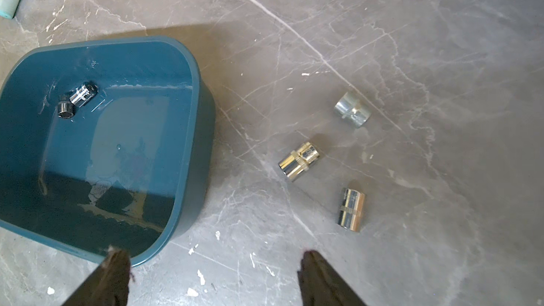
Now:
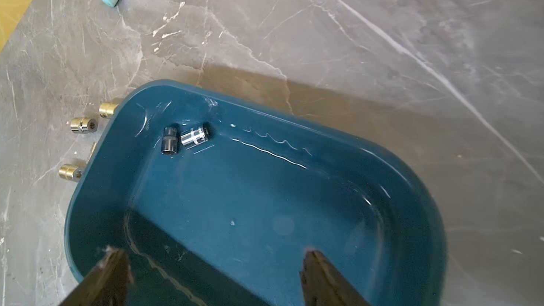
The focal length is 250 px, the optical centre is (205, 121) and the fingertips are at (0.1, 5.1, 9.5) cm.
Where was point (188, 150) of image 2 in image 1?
[81, 108]
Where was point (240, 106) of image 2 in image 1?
[98, 44]
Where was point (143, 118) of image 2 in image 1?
[42, 97]
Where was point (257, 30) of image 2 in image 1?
out of view
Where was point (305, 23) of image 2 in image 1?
out of view
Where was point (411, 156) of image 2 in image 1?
[227, 51]
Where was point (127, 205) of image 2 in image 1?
[39, 169]
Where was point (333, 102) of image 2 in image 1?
[177, 34]
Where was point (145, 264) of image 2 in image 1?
[67, 206]
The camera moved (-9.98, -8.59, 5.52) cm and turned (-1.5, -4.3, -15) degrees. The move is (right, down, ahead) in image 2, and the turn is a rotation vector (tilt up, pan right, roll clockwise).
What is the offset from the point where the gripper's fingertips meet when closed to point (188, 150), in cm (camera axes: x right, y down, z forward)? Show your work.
Match in image 1: (81, 108)
Lens distortion: small
Corrected for the turn = (81, 108) rotated by (1.5, 4.3, 15) degrees = (111, 74)
Parallax in x = 111 − 188 = -77 px
Pixels from centre = 111 − 205 = -94 px
Depth = (focal length × move right − pixels from centre × move ahead) / parallax = (250 × (-9.98) − (-94) × 5.52) / (-77) = (-2495 − (-518.88)) / (-77) = -1976.12 / (-77) = 25.7 cm
Right of the camera ≈ -1.8 cm
Down from the camera ≈ 2.8 cm
From the fingertips = (right, down, depth) − fingertips = (-1.8, 2.8, 25.7) − (0.1, 5.1, 9.5) = (-1.9, -2.3, 16.2) cm
Would closing now pinch that exact spot? no
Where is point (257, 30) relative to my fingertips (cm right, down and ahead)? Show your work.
Match in image 1: out of view, so can't triangulate
Estimated depth ≈ 28.1 cm
Right of the camera ≈ 5.8 cm
Down from the camera ≈ -9.6 cm
From the fingertips = (right, down, depth) − fingertips = (5.8, -9.6, 28.1) − (0.1, 5.1, 9.5) = (5.7, -14.7, 18.6) cm
Would closing now pinch that exact spot? no
